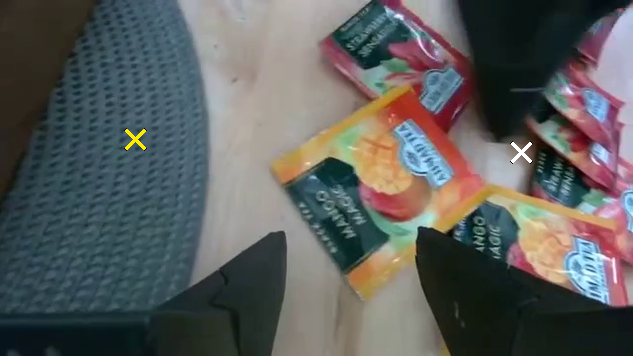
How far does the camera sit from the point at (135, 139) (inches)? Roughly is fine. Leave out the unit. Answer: 5
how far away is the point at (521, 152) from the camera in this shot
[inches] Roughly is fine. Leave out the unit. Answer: 7
